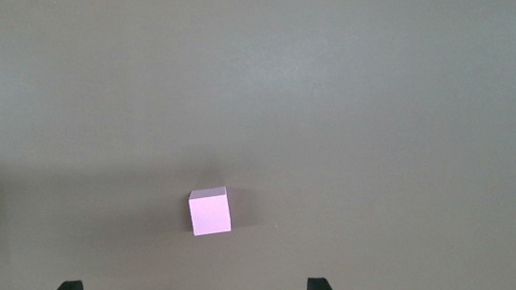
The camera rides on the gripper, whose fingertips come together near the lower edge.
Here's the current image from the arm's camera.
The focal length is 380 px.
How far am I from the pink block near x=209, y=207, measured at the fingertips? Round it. 44 cm
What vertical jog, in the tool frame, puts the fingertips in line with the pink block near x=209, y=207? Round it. down by 9 cm
